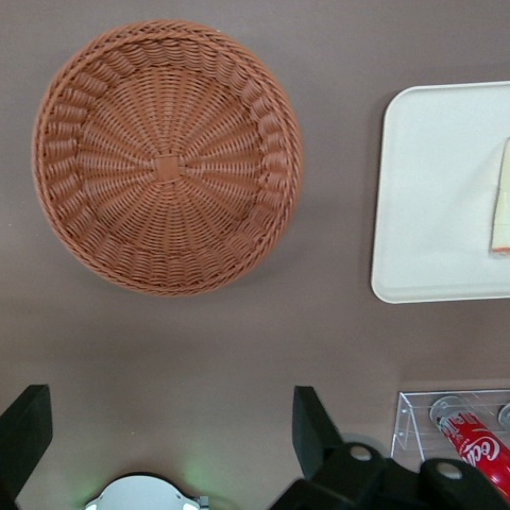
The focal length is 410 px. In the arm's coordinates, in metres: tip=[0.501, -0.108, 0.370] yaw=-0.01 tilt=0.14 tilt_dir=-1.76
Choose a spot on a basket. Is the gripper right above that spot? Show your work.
Basket: pixel (168, 155)
Spot straight below the gripper: (201, 215)
Error right in the image ≈ -0.037 m
Error up in the image ≈ 0.072 m
Image right, in the arm's axes = (cos(yaw), sin(yaw)) = (cos(-0.01), sin(-0.01)) = (1.000, -0.010)
Image up, in the arm's axes = (-sin(yaw), cos(yaw)) = (0.010, 1.000)
Move = error right × image right + error up × image up = -0.037 × (1.000, -0.010) + 0.072 × (0.010, 1.000) = (-0.036, 0.072) m
Target = tip + move = (0.501, -0.108) + (-0.036, 0.072) = (0.465, -0.036) m
Length of the move = √((-0.036)² + 0.072²) = 0.080 m
Lined up (within 0.02 m)? 0.080 ≥ 0.02, so no
